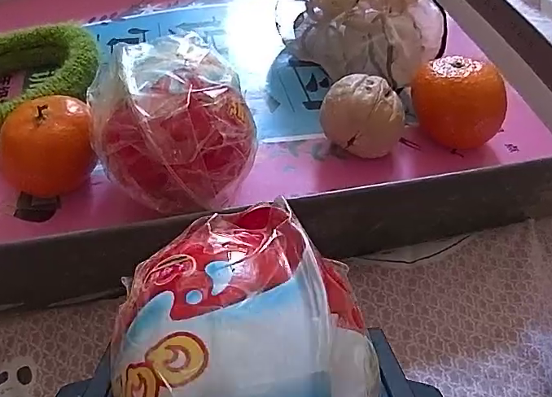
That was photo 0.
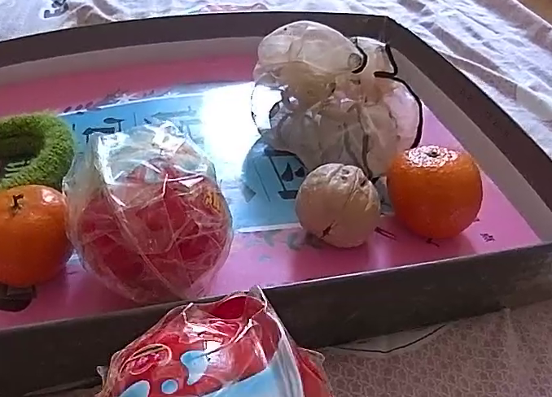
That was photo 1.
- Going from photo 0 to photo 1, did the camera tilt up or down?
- up
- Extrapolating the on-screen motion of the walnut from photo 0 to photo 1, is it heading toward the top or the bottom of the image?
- the bottom
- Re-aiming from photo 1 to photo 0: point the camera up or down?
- down
